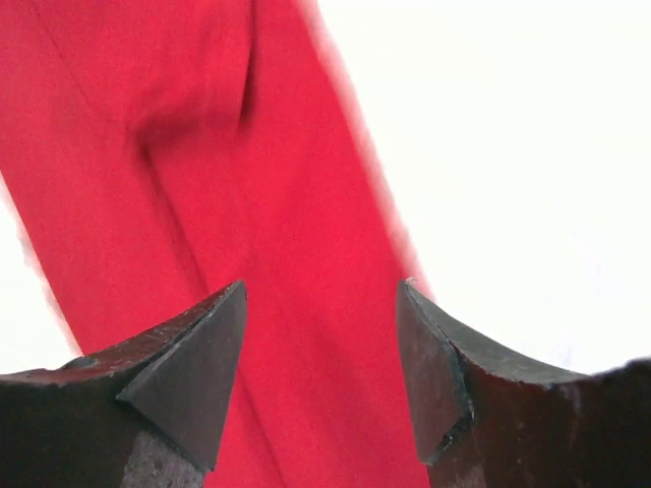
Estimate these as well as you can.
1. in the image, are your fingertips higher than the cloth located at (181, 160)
no
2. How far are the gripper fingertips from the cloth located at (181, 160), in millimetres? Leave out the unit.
188
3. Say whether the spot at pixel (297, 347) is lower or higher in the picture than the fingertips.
lower
